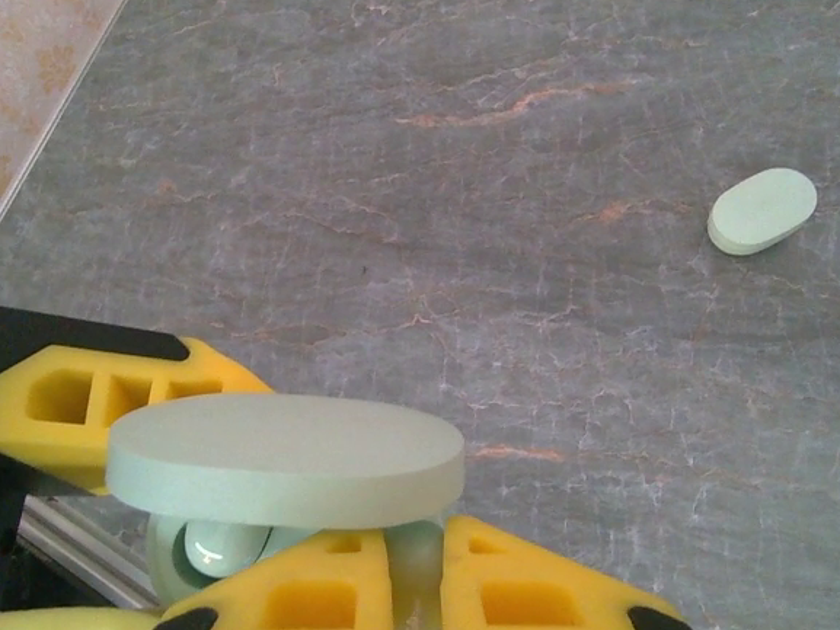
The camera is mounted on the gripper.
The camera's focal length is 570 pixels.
Question: How wide should I open the fingers to get around the oval case?
Answer: 43 millimeters

Question: How far does the camera sit from the grey stone table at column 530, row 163?
Answer: 414 millimeters

